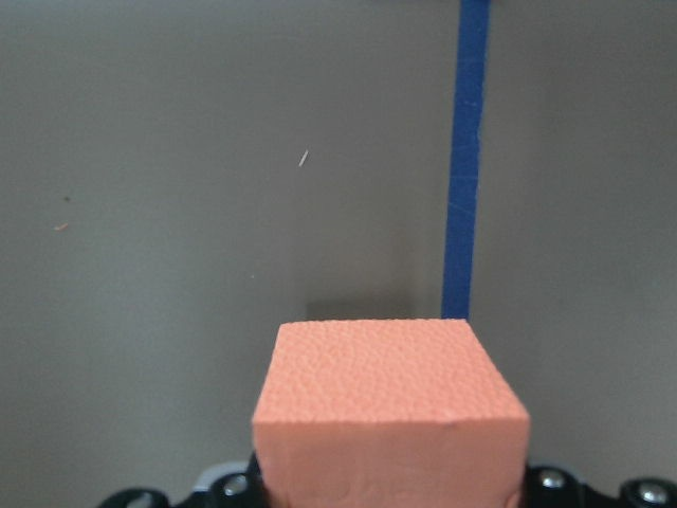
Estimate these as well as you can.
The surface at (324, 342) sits 13.7 centimetres from the camera.
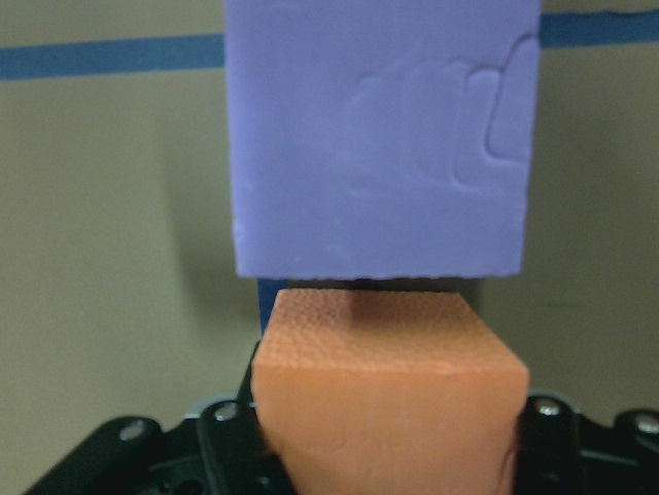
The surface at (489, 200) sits 9.5 centimetres from the camera.
